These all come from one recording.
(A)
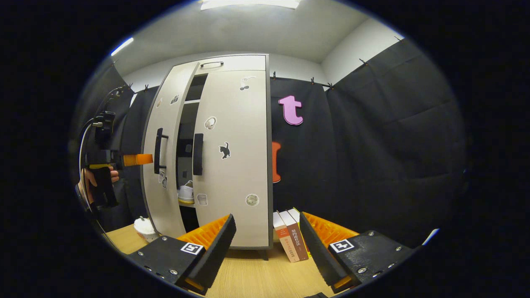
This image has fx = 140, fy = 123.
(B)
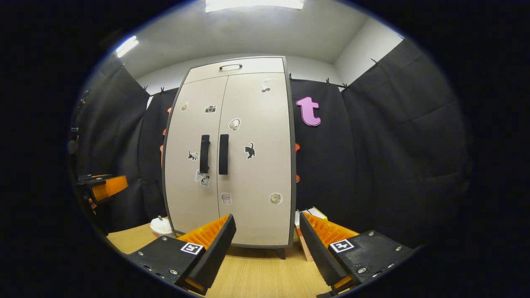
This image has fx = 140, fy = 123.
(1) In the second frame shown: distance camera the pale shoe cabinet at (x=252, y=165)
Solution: 44.1cm
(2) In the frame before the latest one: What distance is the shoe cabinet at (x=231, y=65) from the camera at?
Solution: 49.6cm
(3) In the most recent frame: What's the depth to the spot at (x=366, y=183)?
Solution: 75.3cm
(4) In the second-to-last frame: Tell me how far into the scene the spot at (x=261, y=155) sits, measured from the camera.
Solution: 43.5cm
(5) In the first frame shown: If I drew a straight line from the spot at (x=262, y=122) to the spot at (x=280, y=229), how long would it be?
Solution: 43.4cm
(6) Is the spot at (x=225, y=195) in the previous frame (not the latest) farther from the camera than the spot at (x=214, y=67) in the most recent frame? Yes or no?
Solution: no
